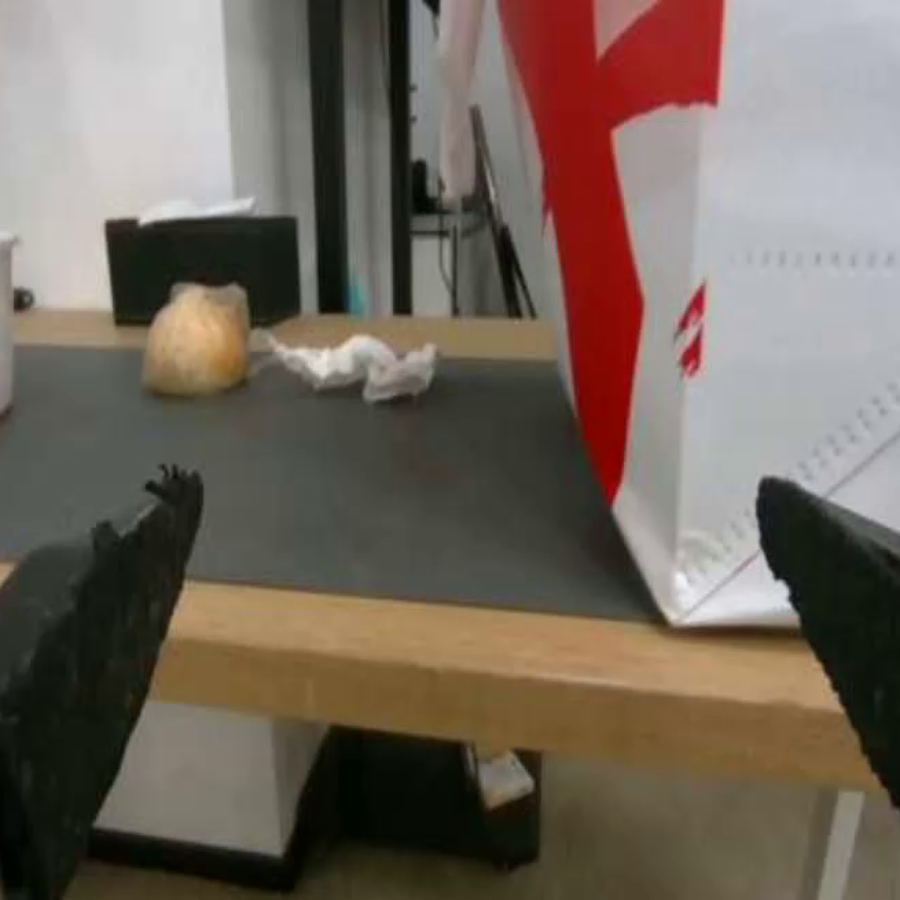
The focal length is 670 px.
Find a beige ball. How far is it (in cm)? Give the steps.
Position in the image: (194, 355)
Edges: (147, 339), (245, 342)
Span in pixels = sqrt((245 - 147)^2 + (342 - 339)^2) = 98 px
Physical span ≈ 7.3 cm
Distance from the camera = focal length * physical span / span in pixels = 670 * 7.3 / 98 = 49.9 cm
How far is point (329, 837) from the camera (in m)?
1.23
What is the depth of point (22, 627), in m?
0.08
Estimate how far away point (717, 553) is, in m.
0.23
